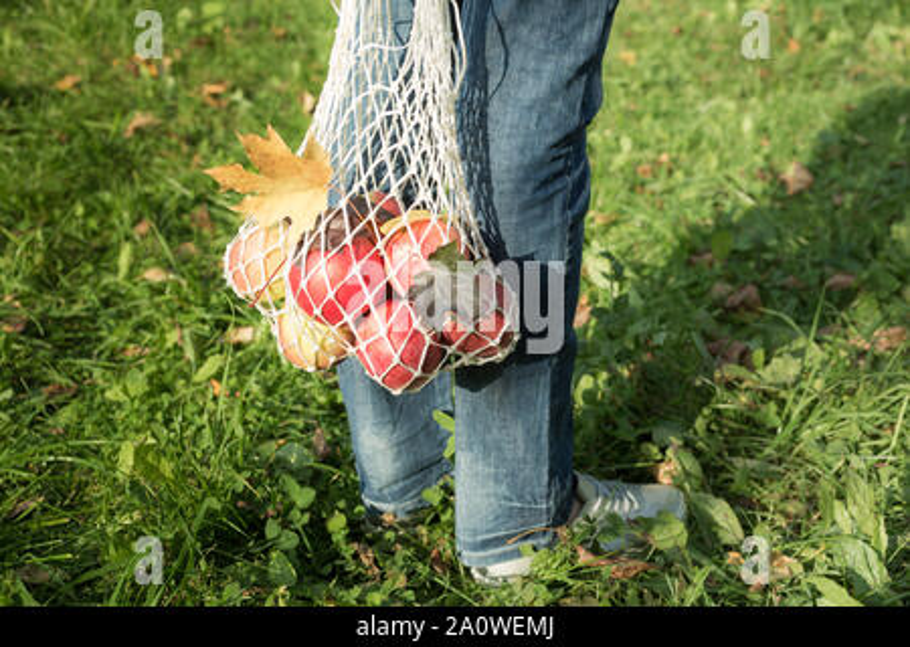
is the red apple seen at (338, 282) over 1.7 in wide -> yes
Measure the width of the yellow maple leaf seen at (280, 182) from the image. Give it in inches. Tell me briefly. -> 3.7 in
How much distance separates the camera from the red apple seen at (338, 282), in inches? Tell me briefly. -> 36.7 in.
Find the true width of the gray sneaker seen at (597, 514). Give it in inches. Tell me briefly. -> About 3.2 in.
